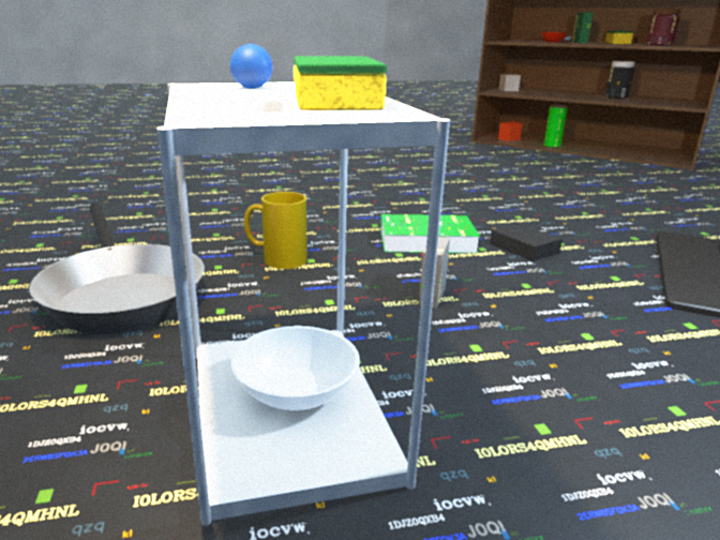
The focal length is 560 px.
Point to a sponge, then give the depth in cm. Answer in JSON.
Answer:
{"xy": [340, 83], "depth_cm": 40.7}

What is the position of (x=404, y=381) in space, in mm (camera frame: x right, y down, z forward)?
(52, 131, 666)

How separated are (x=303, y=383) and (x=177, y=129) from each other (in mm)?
354

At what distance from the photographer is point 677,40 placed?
6.023 ft

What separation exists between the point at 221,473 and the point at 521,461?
0.934 ft

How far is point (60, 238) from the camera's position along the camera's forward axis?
1.05 m

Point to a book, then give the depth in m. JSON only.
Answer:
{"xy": [415, 233], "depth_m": 1.038}

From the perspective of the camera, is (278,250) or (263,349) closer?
(263,349)

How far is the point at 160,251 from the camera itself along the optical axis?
91.0 centimetres

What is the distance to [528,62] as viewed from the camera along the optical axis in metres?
2.08

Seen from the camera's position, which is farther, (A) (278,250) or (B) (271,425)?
(A) (278,250)

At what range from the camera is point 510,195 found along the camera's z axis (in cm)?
140.2

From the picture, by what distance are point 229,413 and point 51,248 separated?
0.64 metres

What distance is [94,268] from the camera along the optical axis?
0.88m

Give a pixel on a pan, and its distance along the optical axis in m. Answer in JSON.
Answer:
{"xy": [110, 285], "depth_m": 0.863}

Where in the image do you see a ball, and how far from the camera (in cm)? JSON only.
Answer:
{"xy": [251, 66], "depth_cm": 51.0}

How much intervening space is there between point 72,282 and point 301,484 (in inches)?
21.95

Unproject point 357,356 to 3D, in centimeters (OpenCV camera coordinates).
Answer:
(-0.3, 9.2, 60.4)

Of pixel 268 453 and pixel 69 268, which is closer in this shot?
pixel 268 453

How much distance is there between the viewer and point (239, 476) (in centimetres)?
49.5

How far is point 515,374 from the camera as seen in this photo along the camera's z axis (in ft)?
2.27
